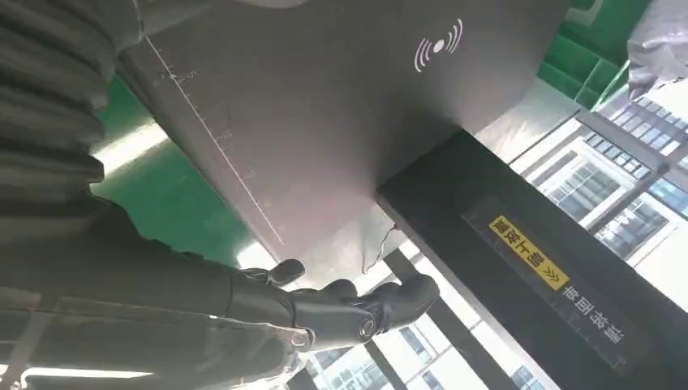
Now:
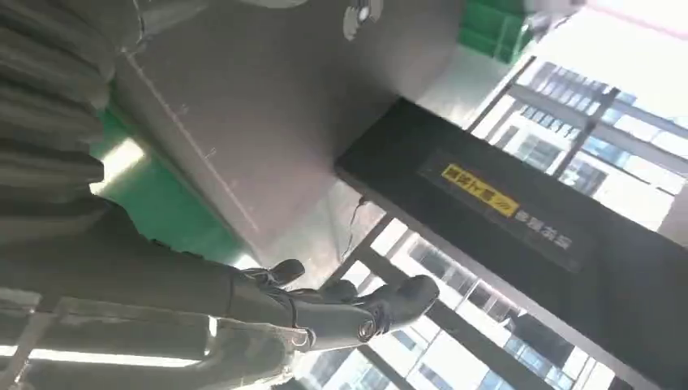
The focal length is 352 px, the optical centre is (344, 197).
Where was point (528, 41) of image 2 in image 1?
[618, 88]
